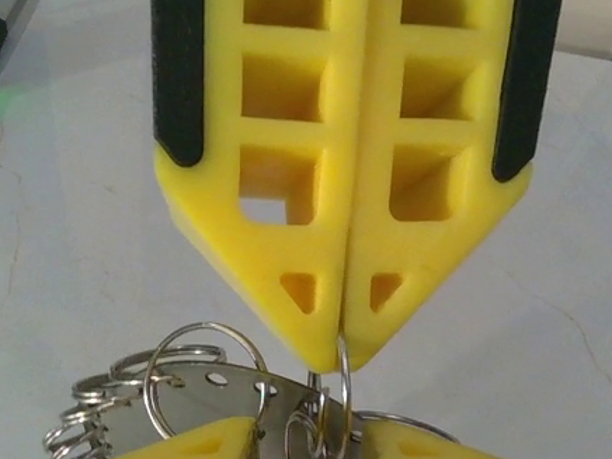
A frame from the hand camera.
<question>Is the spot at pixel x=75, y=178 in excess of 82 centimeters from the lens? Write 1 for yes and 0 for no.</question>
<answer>0</answer>
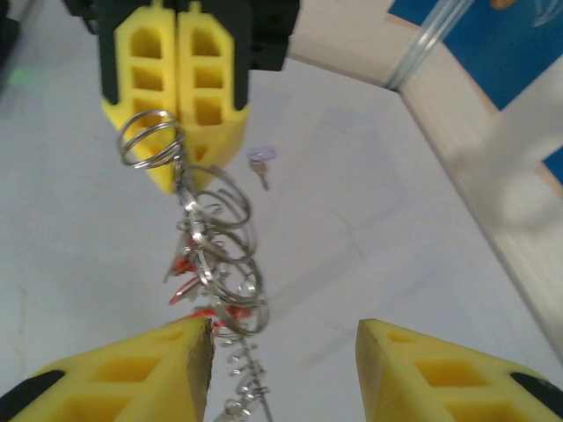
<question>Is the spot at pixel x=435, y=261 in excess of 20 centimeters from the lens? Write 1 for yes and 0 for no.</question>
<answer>1</answer>
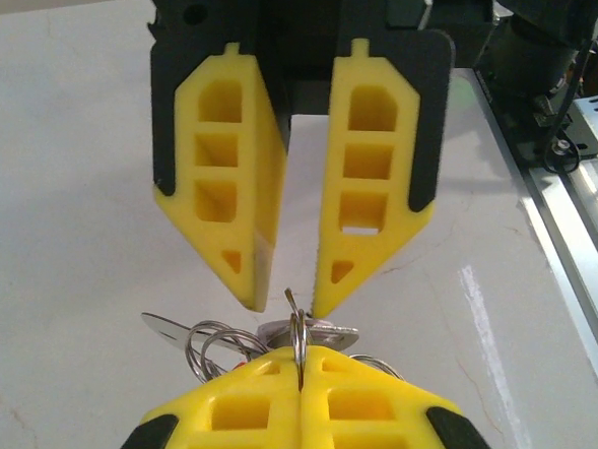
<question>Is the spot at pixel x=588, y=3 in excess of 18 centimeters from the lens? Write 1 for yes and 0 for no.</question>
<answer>1</answer>
